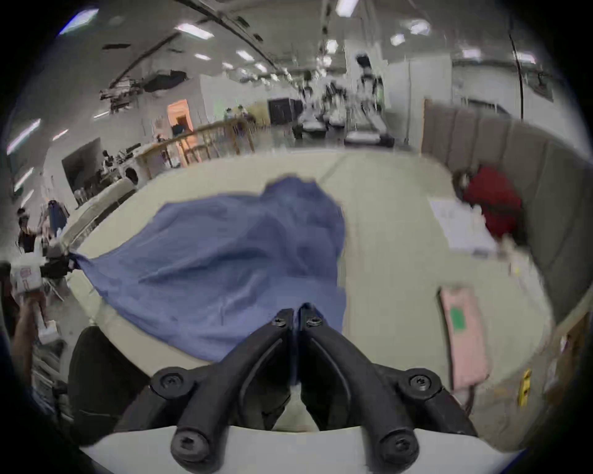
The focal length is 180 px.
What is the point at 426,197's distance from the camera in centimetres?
41.0

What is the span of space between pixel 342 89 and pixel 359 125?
10.015ft

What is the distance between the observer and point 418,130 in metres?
2.046

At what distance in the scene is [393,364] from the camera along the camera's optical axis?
153mm

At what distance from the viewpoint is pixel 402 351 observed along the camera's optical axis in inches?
6.38

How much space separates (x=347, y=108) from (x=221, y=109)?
574.0 cm

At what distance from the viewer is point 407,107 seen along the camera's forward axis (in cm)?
208.5

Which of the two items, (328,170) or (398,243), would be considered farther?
(328,170)

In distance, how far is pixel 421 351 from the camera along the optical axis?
153mm

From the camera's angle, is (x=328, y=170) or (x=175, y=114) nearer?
(x=328, y=170)

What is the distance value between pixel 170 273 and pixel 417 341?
39.4cm

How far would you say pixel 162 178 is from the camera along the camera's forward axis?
1.043 metres

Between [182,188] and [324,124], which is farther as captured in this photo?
[324,124]

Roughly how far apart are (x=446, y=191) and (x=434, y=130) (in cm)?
50.8

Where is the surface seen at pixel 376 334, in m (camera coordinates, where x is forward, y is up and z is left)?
(0.187, -0.124, -0.102)

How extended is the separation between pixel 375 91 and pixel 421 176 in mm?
2077

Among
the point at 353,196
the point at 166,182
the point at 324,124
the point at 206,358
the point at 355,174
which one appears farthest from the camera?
the point at 324,124

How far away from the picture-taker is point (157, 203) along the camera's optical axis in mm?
626

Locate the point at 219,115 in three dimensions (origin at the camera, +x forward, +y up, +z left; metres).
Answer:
(5.713, 5.097, 3.239)

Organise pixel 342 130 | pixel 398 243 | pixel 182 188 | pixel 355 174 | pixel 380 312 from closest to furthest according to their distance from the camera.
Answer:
pixel 380 312, pixel 398 243, pixel 355 174, pixel 182 188, pixel 342 130

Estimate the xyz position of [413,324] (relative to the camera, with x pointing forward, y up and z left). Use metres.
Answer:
(0.185, -0.118, -0.159)

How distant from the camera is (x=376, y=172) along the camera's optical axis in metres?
0.567

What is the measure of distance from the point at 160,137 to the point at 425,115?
15.192 feet
